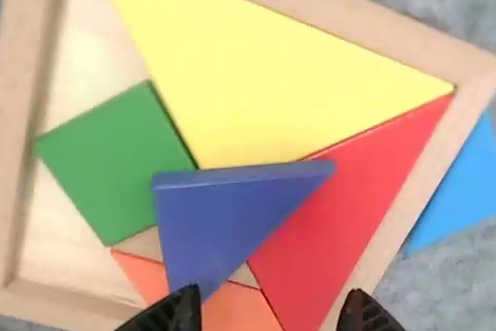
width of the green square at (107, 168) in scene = 4cm
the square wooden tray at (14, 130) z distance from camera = 13cm
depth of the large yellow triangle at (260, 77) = 12cm
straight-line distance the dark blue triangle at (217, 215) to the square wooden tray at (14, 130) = 6cm
